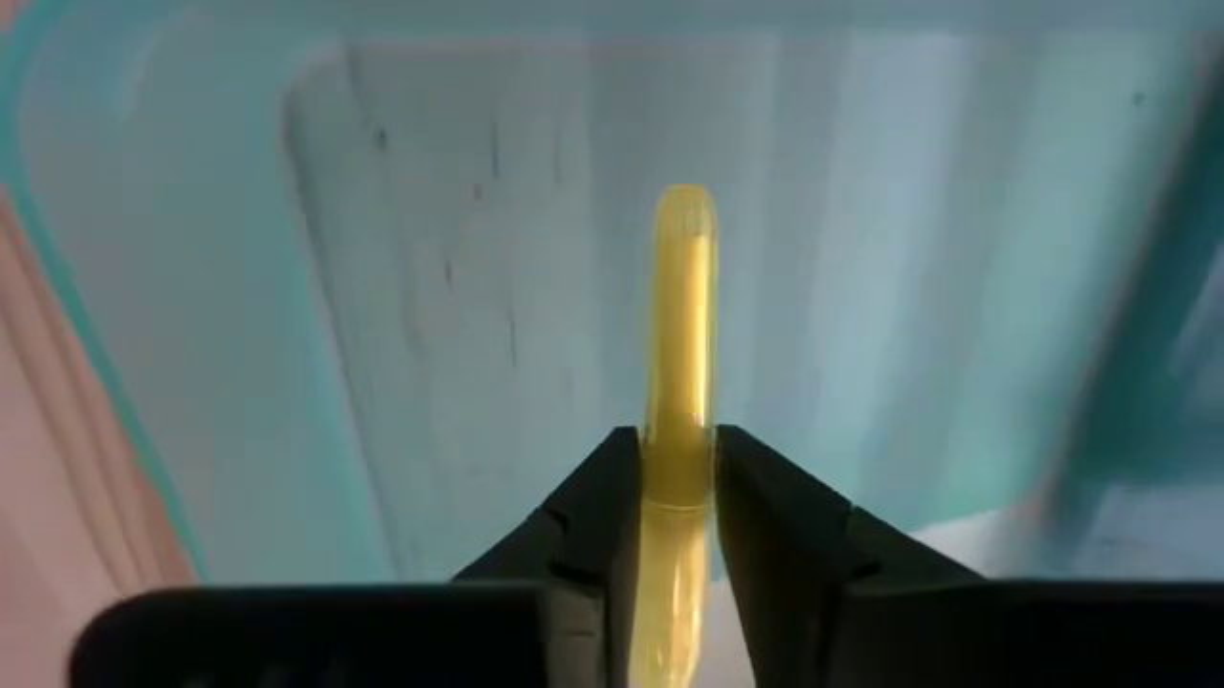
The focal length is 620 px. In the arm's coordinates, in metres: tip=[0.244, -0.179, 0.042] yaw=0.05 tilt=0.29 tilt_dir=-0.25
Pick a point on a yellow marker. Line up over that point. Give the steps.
Yellow marker: at (681, 304)
Where the gripper would land: (609, 331)
Error right in the picture ≈ -0.004 m
Error up in the picture ≈ 0.029 m
Picture right, in the arm's axes = (cos(yaw), sin(yaw)) = (cos(0.05), sin(0.05)) = (0.999, 0.050)
Picture up, in the arm's axes = (-sin(yaw), cos(yaw)) = (-0.050, 0.999)
Move = error right × picture right + error up × picture up = -0.004 × (0.999, 0.050) + 0.029 × (-0.050, 0.999) = (-0.005, 0.029) m
New position = tip + move = (0.244, -0.179) + (-0.005, 0.029) = (0.239, -0.150) m
Length of the move = √((-0.005)² + 0.029²) = 0.029 m
Lined up to begin with (within 0.02 m)? 0.029 ≥ 0.02, so no
